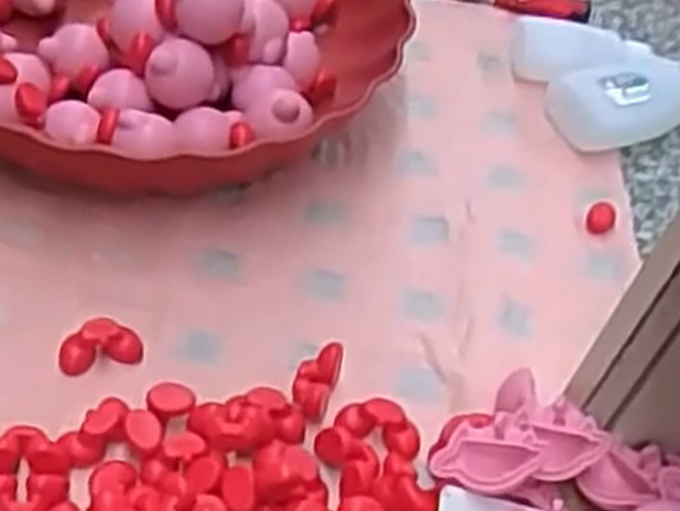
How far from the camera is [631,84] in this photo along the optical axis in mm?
545

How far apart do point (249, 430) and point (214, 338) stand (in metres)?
0.05

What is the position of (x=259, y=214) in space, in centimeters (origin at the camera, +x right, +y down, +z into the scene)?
(-3.5, -1.7, 48.1)

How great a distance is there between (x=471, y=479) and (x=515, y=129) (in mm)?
221

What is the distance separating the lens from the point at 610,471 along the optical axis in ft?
1.29

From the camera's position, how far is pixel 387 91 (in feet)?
1.74

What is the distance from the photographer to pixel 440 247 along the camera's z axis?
19.17 inches

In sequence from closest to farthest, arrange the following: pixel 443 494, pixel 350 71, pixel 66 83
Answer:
1. pixel 443 494
2. pixel 66 83
3. pixel 350 71

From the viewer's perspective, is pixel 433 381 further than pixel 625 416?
Yes

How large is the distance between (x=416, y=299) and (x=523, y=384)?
0.219 ft

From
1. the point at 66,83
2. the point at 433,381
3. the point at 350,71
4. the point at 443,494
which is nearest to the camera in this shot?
the point at 443,494

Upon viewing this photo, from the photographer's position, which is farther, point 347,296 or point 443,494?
point 347,296

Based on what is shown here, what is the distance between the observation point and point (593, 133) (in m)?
0.54

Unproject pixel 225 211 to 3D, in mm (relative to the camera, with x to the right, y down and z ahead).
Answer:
(-50, -19, 479)

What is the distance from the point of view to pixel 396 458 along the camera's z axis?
40.0 centimetres

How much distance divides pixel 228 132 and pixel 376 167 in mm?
75

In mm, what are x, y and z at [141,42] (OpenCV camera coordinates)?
(-86, -92, 477)

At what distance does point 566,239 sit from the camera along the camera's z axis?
50.2cm

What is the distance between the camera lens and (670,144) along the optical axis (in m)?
0.56

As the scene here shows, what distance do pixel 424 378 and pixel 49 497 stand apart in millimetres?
154

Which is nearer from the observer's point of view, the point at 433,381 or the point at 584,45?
the point at 433,381

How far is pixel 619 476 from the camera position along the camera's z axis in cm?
39.2
